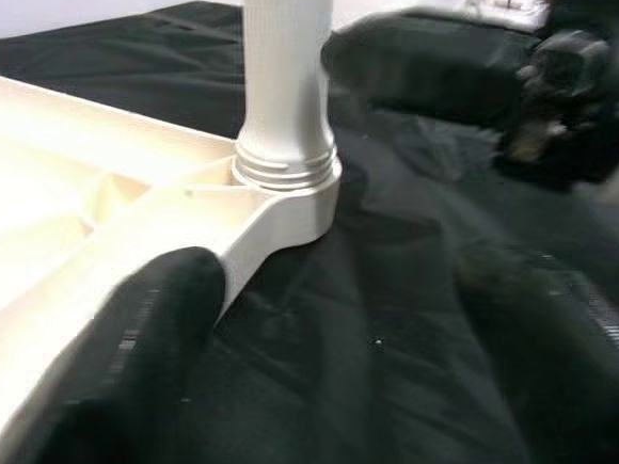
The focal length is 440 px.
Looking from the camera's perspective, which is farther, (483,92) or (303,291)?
(303,291)

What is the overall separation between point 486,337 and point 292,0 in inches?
5.29

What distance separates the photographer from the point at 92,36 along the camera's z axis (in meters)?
0.496

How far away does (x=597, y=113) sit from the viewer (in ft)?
0.406

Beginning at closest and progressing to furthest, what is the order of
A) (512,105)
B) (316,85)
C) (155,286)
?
(155,286), (512,105), (316,85)

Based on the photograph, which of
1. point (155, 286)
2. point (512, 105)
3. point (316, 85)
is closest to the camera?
point (155, 286)

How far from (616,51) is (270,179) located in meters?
0.133

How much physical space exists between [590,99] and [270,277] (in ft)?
0.464

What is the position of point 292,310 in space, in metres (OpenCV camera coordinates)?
(-0.007, 0.035, 0.191)

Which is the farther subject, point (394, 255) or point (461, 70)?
point (394, 255)

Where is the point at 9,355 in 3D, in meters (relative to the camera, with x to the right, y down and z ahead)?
(-0.094, 0.039, 0.133)

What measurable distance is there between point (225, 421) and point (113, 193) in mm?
120

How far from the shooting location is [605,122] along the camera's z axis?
124 mm

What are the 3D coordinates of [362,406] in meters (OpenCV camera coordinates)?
(0.019, 0.063, 0.157)

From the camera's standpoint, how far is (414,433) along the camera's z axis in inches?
5.89

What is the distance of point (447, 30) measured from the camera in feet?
0.450

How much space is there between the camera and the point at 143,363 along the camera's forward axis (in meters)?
0.062

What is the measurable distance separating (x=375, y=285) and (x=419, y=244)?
0.140 ft

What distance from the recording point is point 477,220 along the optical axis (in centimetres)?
25.6

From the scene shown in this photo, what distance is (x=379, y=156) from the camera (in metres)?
0.311

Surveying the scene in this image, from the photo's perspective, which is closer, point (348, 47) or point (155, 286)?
point (155, 286)

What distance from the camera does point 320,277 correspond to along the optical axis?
8.24 inches

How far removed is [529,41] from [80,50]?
18.11 inches
